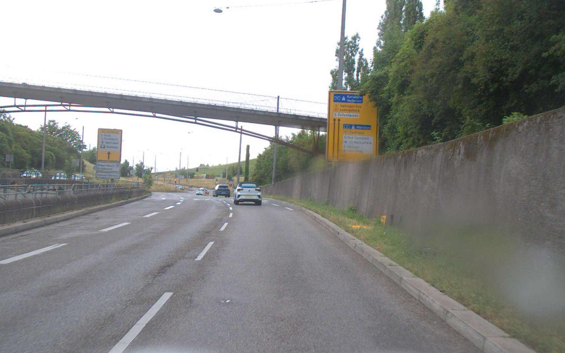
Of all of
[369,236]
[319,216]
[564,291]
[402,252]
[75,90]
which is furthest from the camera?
[75,90]

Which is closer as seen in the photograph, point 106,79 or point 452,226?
point 452,226

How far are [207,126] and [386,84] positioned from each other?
2204 cm

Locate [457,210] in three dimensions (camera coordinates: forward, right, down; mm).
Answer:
(10171, 3424, 629)

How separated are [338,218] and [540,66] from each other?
29.5 ft

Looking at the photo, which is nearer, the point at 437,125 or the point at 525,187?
the point at 525,187

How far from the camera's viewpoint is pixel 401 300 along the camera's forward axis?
686 cm

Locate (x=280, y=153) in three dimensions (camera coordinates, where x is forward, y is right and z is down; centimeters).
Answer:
(6447, -23, -273)

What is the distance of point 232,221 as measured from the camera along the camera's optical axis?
20.1 metres

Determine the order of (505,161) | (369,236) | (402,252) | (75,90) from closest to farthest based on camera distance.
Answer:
(505,161), (402,252), (369,236), (75,90)

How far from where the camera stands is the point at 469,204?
31.5ft

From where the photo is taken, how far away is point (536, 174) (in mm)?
7295

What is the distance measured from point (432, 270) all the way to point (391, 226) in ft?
23.5

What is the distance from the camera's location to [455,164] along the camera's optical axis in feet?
34.8

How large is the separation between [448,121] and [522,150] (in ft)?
36.2

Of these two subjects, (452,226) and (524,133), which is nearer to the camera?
(524,133)

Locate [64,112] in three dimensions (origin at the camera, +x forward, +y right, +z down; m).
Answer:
(43.27, -18.07, -5.08)

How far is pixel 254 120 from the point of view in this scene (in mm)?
44860

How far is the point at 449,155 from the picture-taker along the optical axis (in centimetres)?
1112

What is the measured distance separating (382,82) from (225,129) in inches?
826

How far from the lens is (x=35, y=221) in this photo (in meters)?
16.2

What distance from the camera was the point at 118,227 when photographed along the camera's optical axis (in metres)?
16.4

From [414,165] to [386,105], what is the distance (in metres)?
12.7
